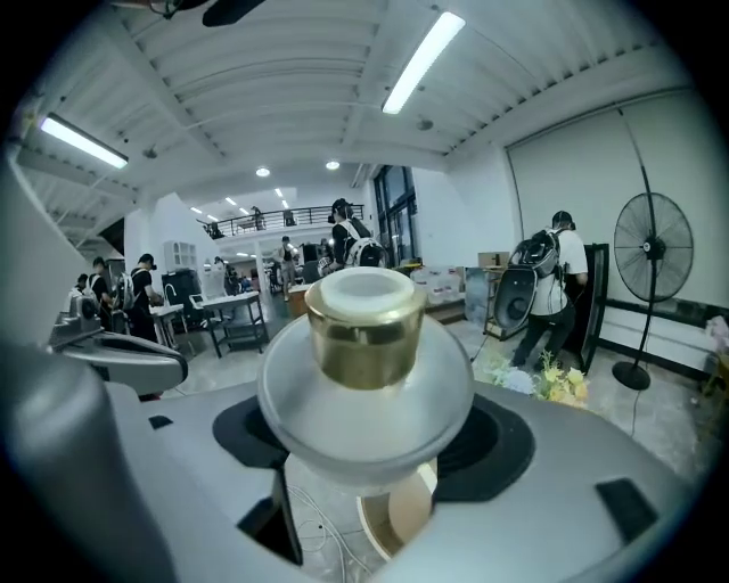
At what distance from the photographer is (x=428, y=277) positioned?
112.20 inches

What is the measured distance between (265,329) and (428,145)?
3.883m

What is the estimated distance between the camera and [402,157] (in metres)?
2.397

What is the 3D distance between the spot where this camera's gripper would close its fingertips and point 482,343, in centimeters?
208.0

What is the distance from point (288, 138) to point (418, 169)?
2927mm

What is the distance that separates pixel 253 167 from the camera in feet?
6.505

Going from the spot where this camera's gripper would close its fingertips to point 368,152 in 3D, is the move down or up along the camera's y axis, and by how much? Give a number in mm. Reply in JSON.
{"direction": "up", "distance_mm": 2208}

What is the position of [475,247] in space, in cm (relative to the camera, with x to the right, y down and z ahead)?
(185.5, -73.4, 256.5)

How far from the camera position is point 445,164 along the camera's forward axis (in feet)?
8.593

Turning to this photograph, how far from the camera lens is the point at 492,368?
1220 millimetres

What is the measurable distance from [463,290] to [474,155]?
7.613 ft

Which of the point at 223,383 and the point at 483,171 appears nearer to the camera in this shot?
the point at 223,383

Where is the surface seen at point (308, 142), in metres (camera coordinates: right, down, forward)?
(-0.831, -2.151, 1.964)

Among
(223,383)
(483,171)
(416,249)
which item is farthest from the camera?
(416,249)

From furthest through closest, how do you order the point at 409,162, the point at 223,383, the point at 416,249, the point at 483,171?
the point at 416,249, the point at 409,162, the point at 483,171, the point at 223,383

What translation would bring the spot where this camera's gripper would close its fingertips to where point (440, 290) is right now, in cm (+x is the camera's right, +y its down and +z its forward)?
(124.4, -5.6, 260.5)

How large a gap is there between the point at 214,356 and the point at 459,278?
4054mm

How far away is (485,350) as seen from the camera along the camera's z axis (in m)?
1.509

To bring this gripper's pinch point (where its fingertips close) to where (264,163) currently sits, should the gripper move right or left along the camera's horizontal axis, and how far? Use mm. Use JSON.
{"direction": "left", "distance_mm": 1463}

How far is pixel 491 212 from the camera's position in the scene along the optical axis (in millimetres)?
2119

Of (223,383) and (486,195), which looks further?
(486,195)

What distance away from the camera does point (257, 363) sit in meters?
1.753

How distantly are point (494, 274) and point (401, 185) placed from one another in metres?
4.463

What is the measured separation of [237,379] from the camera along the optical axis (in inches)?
56.53

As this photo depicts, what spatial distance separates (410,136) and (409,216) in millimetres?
2841

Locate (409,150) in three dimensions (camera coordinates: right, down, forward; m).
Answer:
(0.740, -2.366, 2.375)

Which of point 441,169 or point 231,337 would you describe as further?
point 441,169
